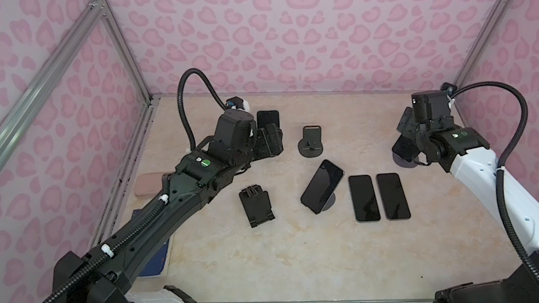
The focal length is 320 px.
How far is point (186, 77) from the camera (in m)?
0.57
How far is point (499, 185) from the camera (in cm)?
48.4
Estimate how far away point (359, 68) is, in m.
1.18
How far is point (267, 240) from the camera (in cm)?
87.8
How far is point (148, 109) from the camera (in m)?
1.22
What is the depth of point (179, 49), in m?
1.10
